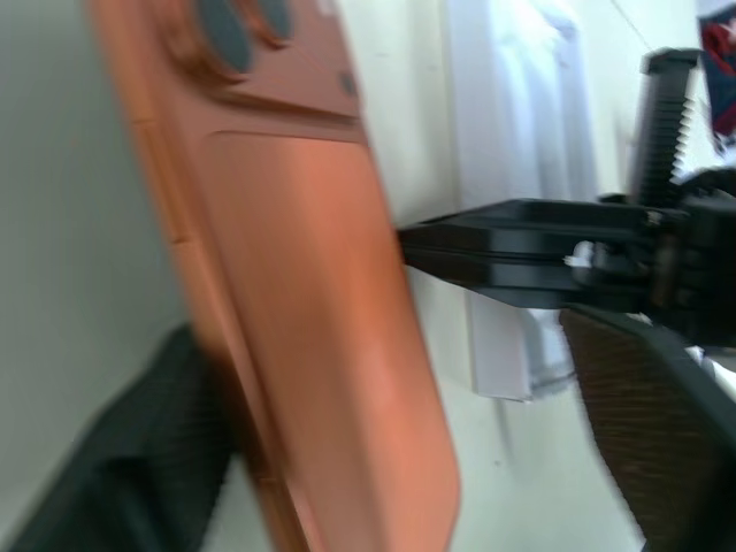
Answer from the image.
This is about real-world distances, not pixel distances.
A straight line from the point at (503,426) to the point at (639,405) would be 132 mm long.
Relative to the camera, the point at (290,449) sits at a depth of 72 mm.
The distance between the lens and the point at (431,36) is 185 mm.
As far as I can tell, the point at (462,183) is 186 mm from the camera.
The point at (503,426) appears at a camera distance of 194 mm.
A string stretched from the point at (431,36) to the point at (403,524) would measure 178 mm.
